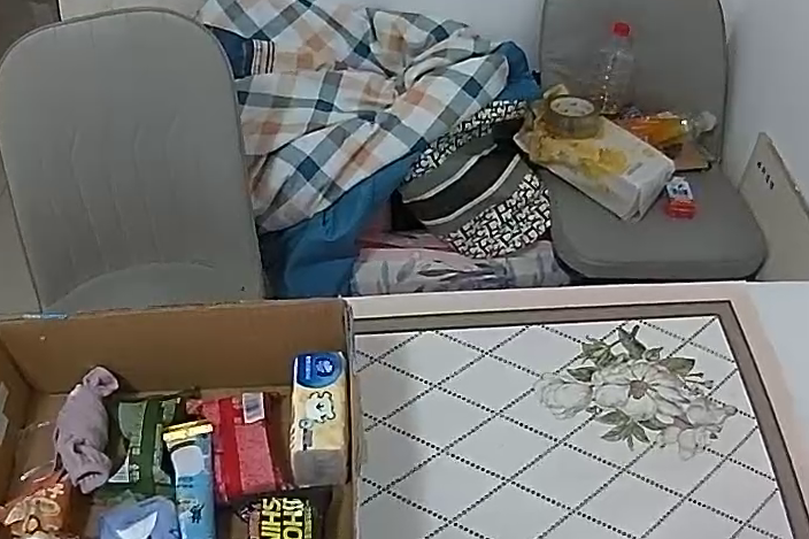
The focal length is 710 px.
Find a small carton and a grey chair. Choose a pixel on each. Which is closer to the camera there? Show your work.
Small carton: pixel (317, 415), depth: about 54.0 cm
Grey chair: pixel (131, 156), depth: about 96.2 cm
Depths: 54.0 < 96.2
Closer: small carton
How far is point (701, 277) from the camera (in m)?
1.119
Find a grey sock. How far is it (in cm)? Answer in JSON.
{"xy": [87, 426], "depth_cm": 56.9}
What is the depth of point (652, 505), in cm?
55.7
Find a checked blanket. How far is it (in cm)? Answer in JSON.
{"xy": [361, 99], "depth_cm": 112.7}
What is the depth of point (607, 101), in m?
1.207
